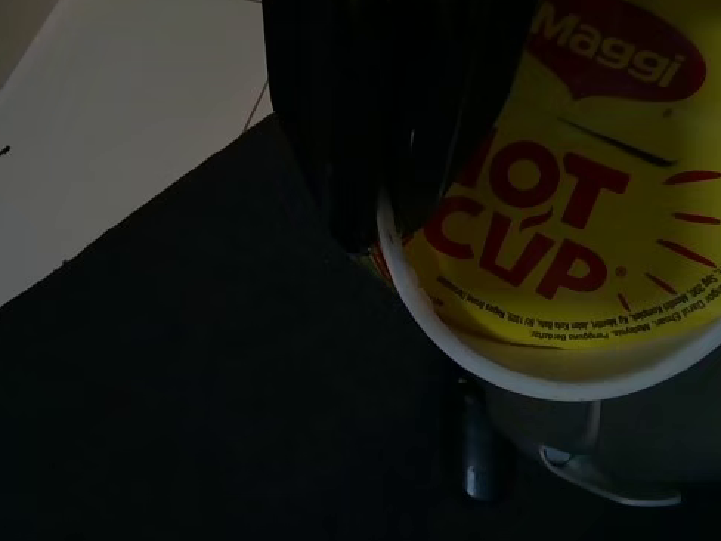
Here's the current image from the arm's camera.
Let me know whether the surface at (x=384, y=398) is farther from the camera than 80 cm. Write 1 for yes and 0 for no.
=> 0
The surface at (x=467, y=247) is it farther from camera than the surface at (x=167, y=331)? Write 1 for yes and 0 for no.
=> 0
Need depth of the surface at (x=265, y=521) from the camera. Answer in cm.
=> 55
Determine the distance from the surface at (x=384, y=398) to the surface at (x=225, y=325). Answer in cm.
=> 19
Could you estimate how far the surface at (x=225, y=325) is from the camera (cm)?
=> 61
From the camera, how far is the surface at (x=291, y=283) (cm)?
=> 63
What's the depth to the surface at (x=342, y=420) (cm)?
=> 58
